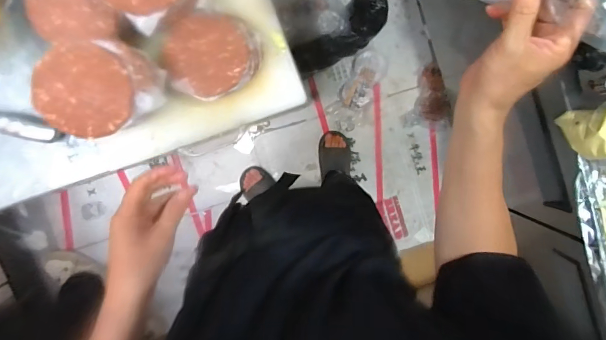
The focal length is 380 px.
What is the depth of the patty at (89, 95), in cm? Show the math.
Edges: (31, 89), (134, 89)
Physical size ≈ 11.9 cm
Apparent size = 134 - 31 = 103 px
Depth = focal length · physical size / apparent size = 380 · 11.9 / 103 = 43.9 cm
